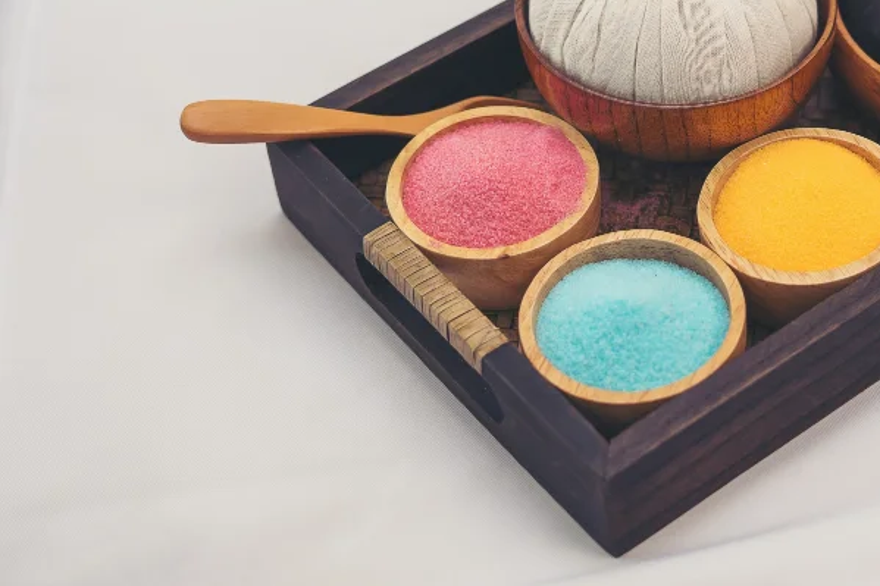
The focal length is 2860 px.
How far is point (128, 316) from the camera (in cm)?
106.2
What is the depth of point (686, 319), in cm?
99.0
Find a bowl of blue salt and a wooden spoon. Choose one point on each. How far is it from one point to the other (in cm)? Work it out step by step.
Bowl of blue salt: at (632, 320), depth ≈ 98.8 cm
Wooden spoon: at (306, 121), depth ≈ 103.9 cm
Difference across the image ≈ 13.9 cm
Depth difference = 103.9 - 98.8 = 5.1 cm
Distance = sqrt(difference across the image^2 + depth difference^2) = sqrt(13.9^2 + 5.1^2) = 14.8 cm
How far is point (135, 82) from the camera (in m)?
1.165
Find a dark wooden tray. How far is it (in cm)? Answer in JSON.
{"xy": [666, 194], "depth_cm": 106.6}
